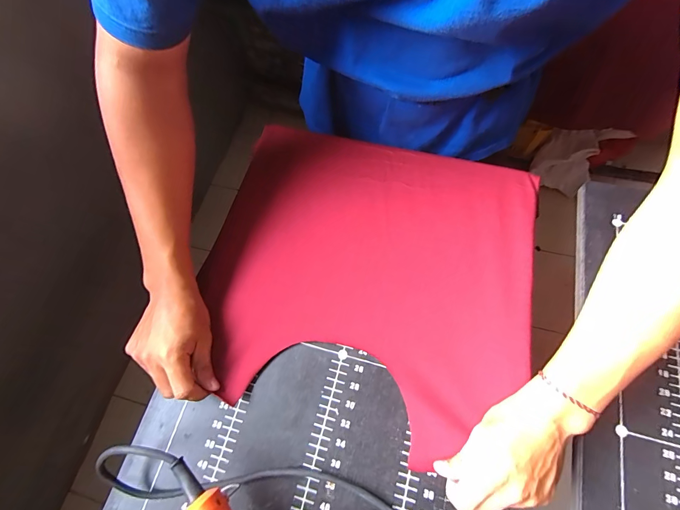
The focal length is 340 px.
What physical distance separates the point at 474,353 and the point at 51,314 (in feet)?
4.19

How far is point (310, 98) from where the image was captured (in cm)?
54.7

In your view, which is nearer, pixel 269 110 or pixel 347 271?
pixel 347 271

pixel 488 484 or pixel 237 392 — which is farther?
pixel 237 392

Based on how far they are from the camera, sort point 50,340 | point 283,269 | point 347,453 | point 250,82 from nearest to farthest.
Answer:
1. point 347,453
2. point 283,269
3. point 50,340
4. point 250,82

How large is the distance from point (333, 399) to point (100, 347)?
4.270 feet

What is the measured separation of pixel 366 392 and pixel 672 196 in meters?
0.33

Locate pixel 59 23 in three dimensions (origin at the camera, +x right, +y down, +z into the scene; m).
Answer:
(-0.595, -0.491, 0.713)

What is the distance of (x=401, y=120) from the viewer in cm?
45.6

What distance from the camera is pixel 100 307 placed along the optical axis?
127.2 centimetres

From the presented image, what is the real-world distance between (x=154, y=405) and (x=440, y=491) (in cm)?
32.7

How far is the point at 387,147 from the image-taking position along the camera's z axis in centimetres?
50.4

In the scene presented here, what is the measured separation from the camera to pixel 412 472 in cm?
35.1

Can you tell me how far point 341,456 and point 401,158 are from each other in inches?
15.43

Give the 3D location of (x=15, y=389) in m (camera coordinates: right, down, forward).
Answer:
(-0.973, 0.403, 1.007)

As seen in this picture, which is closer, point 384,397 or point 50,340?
point 384,397

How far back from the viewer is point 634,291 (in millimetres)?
274

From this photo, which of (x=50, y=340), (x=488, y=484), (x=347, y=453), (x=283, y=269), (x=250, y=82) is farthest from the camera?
(x=250, y=82)

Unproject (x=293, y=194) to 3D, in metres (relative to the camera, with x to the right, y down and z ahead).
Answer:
(-0.065, -0.085, 0.473)

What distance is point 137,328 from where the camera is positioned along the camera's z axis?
0.37m

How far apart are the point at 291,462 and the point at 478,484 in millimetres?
186

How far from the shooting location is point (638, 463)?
340 millimetres

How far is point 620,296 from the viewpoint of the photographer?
28.1 centimetres
